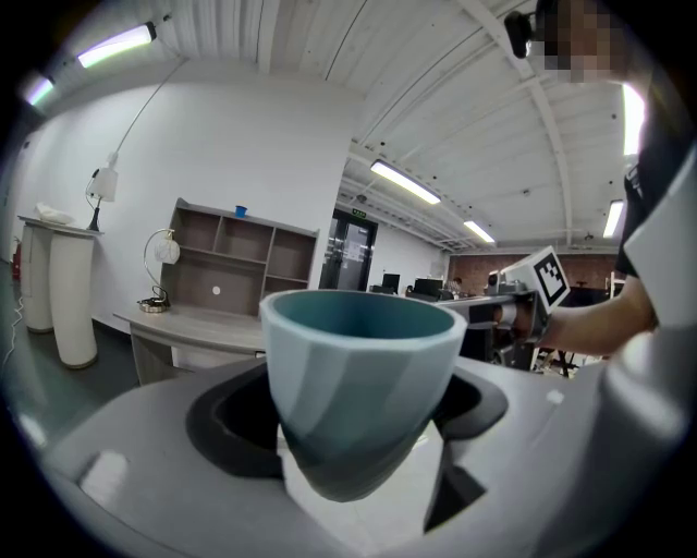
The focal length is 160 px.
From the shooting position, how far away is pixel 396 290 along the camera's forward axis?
3450mm

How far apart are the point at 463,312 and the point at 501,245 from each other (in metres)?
5.584

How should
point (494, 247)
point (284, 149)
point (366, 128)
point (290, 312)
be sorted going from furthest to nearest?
point (494, 247)
point (366, 128)
point (284, 149)
point (290, 312)

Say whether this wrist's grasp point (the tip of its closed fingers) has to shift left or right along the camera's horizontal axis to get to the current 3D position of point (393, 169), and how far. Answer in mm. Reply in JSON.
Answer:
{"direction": "right", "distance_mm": 521}

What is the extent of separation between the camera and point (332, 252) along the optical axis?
12.491ft

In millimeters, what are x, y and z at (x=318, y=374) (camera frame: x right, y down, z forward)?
(-11, 35, 54)

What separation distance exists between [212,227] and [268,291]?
53.7 cm

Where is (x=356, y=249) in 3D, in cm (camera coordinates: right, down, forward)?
(16.9, -76.3, 407.4)

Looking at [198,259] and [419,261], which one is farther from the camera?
[419,261]

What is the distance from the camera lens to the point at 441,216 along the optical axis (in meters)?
3.334

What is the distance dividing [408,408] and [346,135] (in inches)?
63.88

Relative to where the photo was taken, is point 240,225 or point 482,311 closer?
point 482,311

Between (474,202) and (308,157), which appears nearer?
(308,157)

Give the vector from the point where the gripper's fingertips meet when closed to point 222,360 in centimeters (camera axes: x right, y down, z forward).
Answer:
(-51.9, 27.2, 41.4)

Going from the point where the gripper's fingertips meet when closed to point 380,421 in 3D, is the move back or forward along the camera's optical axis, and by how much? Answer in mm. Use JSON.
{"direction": "back", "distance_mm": 52}

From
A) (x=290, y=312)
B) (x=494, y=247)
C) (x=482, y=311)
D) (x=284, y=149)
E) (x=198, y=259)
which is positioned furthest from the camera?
(x=494, y=247)

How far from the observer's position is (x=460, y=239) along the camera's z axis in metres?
4.029

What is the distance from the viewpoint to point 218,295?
2.813ft

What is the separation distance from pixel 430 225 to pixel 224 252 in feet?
13.314

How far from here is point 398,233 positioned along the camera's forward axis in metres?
4.324

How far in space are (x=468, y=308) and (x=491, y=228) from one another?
465.2 cm

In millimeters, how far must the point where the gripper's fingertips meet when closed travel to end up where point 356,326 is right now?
20

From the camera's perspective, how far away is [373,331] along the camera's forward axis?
0.374 feet

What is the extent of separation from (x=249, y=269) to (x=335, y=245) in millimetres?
3005

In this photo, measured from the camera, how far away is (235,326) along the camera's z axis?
712mm

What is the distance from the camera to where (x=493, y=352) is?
175mm

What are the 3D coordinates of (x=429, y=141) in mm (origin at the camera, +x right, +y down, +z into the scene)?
(979, -1702, 1547)
